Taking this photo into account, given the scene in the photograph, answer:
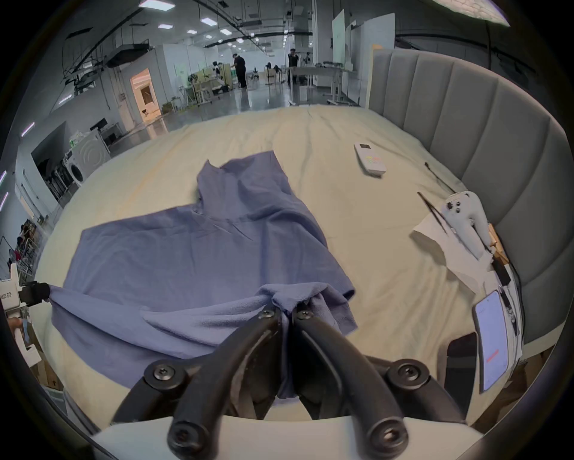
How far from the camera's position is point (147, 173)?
1.283 ft

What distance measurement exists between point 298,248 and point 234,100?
471.9 centimetres

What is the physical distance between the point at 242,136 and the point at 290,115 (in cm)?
24.5

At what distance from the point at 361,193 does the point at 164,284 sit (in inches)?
13.38

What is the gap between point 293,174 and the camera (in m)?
0.314

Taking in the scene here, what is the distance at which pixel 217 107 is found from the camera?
3139 millimetres

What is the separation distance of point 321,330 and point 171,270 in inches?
8.69

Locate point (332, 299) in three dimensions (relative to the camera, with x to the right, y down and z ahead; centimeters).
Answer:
(4.2, 6.4, 14.6)

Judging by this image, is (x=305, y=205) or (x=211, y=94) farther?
(x=211, y=94)

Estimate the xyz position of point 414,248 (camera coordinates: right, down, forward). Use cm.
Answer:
(18.6, 2.7, 20.2)

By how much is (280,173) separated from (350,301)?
23.8cm

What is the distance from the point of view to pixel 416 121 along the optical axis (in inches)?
15.36

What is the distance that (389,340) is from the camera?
139 millimetres

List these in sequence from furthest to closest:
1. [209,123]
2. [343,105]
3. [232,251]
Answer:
[343,105] → [209,123] → [232,251]

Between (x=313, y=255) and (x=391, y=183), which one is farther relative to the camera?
(x=391, y=183)

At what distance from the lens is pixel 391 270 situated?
188 millimetres

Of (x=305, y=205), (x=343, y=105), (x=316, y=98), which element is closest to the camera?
(x=305, y=205)

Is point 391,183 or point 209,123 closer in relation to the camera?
point 391,183

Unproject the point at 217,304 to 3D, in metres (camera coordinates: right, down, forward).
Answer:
(-0.076, 0.081, 0.165)

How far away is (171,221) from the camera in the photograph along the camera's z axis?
0.843ft

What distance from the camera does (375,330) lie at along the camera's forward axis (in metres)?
0.148

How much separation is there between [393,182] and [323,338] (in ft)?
1.089

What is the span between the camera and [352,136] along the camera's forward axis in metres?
0.422
